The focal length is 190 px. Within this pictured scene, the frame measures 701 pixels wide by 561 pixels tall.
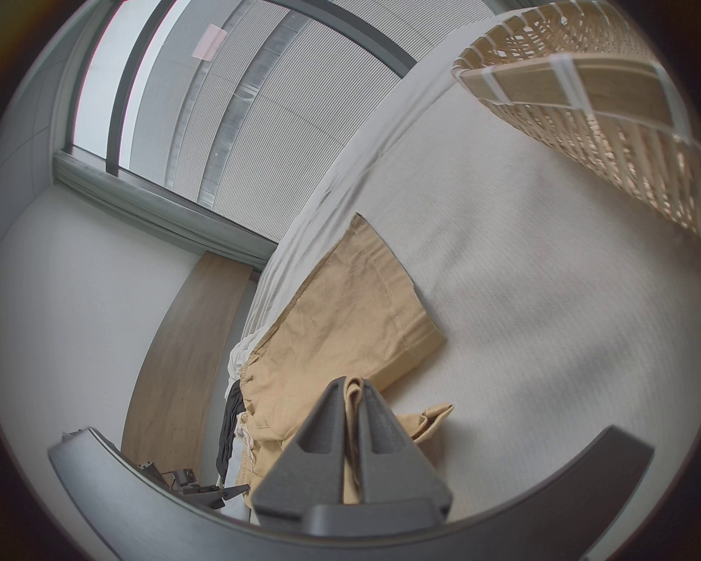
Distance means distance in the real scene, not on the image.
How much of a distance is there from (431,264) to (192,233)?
148.5 centimetres

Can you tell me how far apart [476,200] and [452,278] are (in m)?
0.065

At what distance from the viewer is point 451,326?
4.16 inches

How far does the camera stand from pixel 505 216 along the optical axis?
9.6 cm

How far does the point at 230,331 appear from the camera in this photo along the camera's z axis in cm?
102.2

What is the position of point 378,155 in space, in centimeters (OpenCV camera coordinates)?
(5.6, -24.5, 32.5)

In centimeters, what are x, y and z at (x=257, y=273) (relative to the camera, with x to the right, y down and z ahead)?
(-71.8, -6.7, 139.5)

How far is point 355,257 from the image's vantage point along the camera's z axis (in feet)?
0.758

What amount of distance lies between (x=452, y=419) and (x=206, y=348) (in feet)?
3.827

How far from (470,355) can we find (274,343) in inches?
15.22

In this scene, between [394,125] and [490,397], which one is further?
[394,125]

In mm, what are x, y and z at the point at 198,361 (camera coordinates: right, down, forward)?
(-786, 413, 781)

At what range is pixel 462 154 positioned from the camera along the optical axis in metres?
0.147

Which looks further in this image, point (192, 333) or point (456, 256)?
point (192, 333)

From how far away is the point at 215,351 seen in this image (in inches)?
34.14

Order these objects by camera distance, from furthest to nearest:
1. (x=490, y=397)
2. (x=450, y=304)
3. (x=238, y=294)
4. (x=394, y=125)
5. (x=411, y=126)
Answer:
(x=238, y=294) > (x=394, y=125) > (x=411, y=126) > (x=450, y=304) > (x=490, y=397)

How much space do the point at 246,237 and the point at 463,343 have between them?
1.384m

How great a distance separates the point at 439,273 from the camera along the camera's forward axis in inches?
5.05

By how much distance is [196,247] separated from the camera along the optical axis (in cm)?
113.2

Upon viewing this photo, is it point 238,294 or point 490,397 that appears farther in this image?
point 238,294

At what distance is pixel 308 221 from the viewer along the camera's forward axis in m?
0.607

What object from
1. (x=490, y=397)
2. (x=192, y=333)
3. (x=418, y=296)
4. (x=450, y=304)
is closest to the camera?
(x=490, y=397)

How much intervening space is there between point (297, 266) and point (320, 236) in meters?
0.125
